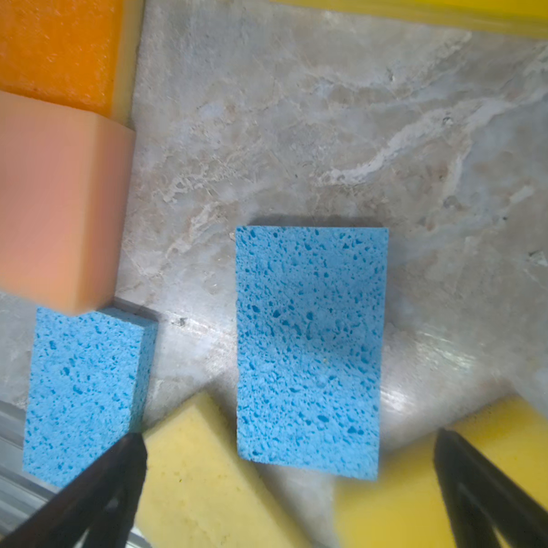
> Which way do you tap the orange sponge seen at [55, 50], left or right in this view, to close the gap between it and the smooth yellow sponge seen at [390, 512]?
Right.
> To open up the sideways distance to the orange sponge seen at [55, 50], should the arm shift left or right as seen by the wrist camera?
Right.
